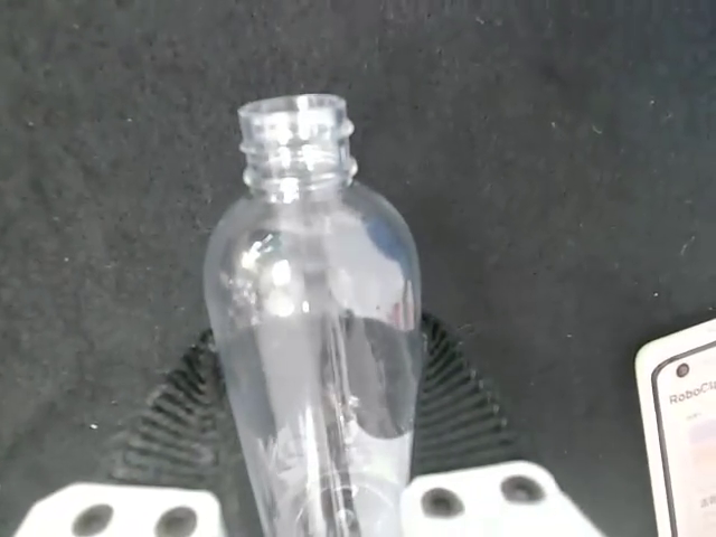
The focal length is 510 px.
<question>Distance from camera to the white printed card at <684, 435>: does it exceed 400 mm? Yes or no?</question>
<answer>no</answer>
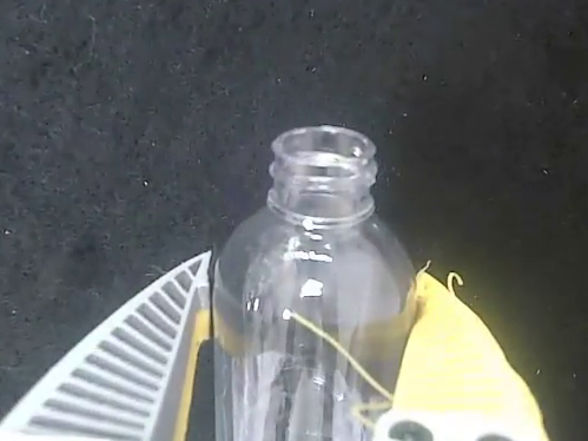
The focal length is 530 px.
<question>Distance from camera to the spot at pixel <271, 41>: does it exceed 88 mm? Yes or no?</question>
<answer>yes</answer>
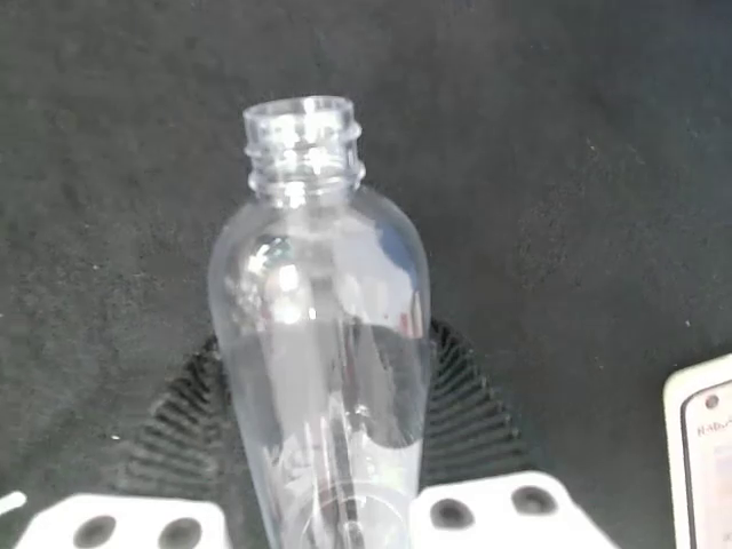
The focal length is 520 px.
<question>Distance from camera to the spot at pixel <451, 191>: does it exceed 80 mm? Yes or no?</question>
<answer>yes</answer>
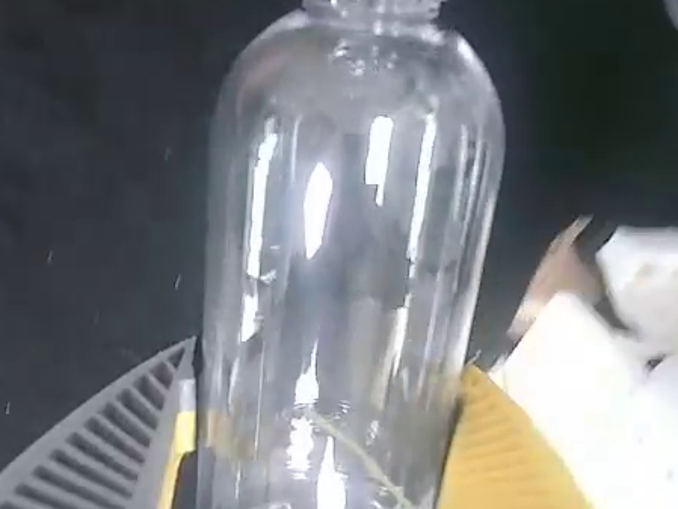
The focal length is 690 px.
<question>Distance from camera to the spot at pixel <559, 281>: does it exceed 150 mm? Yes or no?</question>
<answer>yes</answer>
